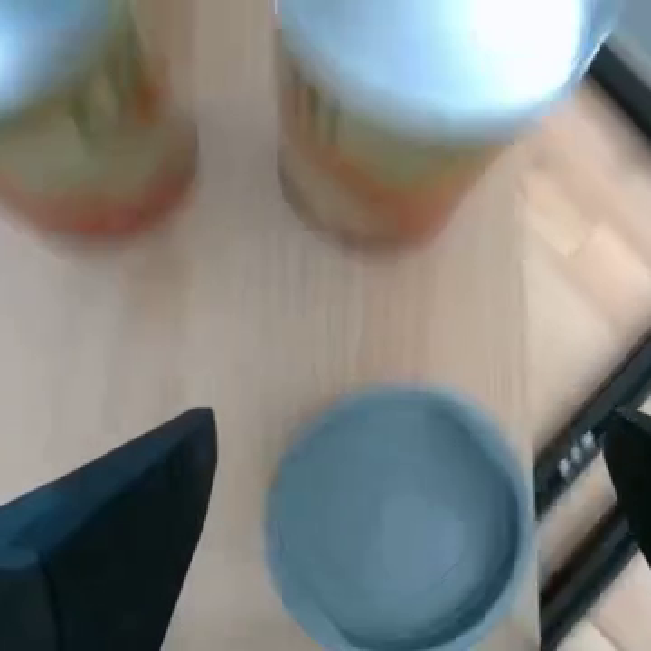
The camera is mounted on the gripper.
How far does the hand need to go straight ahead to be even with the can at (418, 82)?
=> It's 2 cm.
